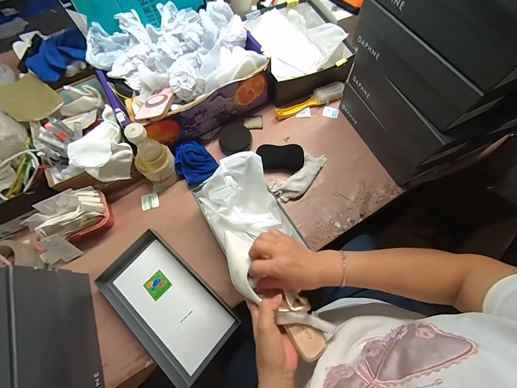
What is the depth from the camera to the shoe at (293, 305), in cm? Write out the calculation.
Edge pixels: (224, 246), (325, 346)
True size parallel to the image plane ≈ 22.7 cm
Apparent size = √((325 - 224)² + (346 - 246)²) = 142 px
Focal length ≈ 230 px
Distance from the camera = focal length × true size / apparent size = 230 × 22.7 / 142 = 36.8 cm
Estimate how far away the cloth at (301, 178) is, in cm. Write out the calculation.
Edge pixels: (277, 198), (324, 155)
True size parallel to the image plane ≈ 16.9 cm
Apparent size = √((324 - 277)² + (198 - 155)²) = 64 px
Distance from the camera = focal length × true size / apparent size = 230 × 16.9 / 64 = 60.7 cm
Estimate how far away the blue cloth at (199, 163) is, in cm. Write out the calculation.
Edge pixels: (178, 145), (207, 179)
True size parallel to the image plane ≈ 12.0 cm
Apparent size = √((207 - 178)² + (179 - 145)²) = 45 px
Distance from the camera = focal length × true size / apparent size = 230 × 12.0 / 45 = 61.3 cm
